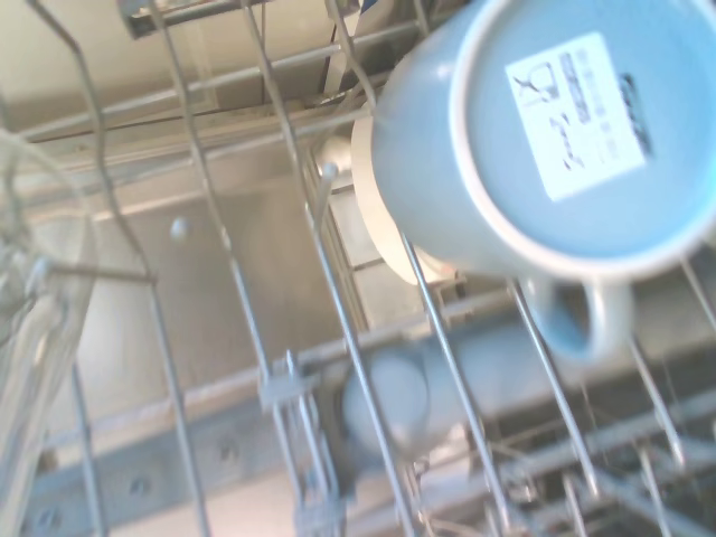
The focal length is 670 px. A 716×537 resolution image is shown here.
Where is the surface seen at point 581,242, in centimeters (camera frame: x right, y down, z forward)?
(5.2, -0.7, 16.3)

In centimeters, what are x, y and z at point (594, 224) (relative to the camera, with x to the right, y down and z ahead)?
(5.5, -1.2, 16.3)

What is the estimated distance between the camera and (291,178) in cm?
59.2

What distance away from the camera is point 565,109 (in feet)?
0.54

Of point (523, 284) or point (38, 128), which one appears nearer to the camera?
point (523, 284)

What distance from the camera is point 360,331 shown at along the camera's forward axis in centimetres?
58.4

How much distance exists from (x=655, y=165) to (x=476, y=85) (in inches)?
1.88

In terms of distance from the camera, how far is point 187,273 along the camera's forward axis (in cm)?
55.0

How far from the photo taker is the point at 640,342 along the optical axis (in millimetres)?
246

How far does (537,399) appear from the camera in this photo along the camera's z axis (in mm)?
242

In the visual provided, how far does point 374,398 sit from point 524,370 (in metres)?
0.06

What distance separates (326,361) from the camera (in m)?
0.24

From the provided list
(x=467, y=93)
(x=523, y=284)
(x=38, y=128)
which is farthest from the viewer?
(x=38, y=128)

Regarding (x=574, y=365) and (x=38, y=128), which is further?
(x=38, y=128)

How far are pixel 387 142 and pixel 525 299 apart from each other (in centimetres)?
7.2

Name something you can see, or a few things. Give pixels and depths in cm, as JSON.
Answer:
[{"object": "mug", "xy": [537, 147], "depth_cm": 16.4}]

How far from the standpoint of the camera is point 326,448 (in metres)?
0.23

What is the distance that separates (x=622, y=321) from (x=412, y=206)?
0.232ft
